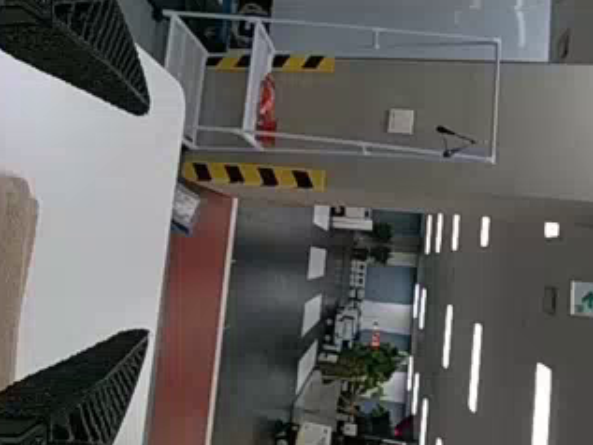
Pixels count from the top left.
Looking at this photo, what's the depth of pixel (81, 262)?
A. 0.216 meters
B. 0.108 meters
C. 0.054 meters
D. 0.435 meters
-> D
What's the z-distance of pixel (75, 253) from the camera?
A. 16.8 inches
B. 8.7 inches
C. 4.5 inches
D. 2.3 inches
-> A
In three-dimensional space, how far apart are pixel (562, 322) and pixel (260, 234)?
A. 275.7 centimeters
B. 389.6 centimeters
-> A
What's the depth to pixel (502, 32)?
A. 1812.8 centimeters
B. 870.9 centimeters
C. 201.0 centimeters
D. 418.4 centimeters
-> C
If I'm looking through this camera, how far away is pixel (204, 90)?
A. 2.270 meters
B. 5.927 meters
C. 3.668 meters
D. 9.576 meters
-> A
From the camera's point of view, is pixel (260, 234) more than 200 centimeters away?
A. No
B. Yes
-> B
